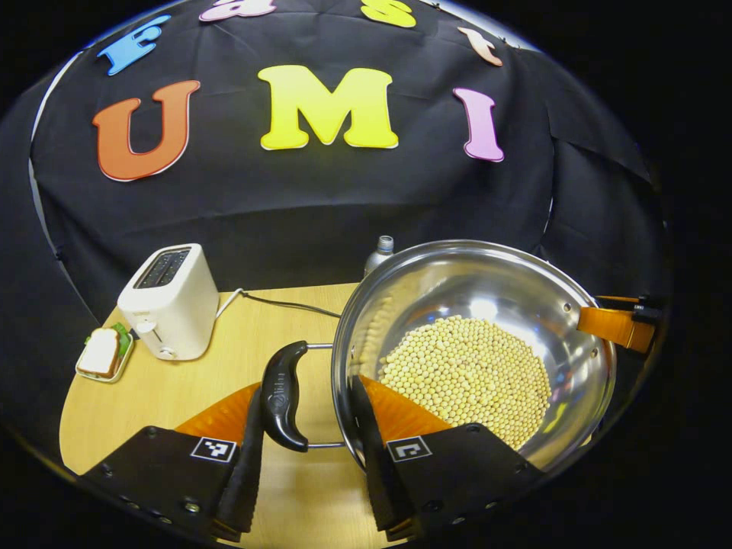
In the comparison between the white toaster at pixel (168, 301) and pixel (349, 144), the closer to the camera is the white toaster at pixel (168, 301).
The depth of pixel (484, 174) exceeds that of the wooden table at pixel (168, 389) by 366 mm.
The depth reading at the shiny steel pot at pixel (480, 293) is 255 mm.
